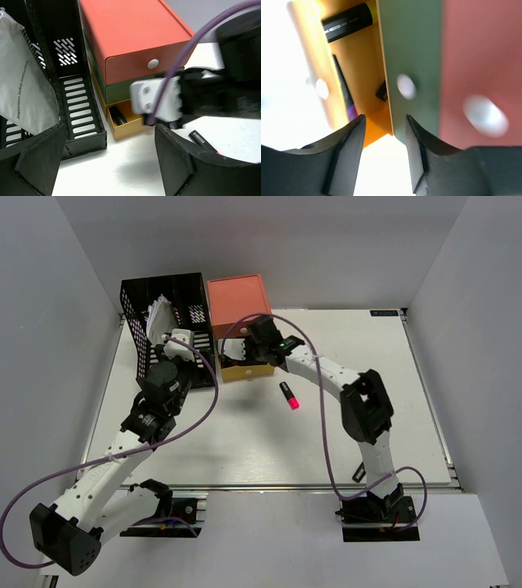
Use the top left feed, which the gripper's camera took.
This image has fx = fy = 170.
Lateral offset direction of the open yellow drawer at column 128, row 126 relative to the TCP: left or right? right
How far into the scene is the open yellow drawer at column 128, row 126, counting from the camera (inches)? 15.9
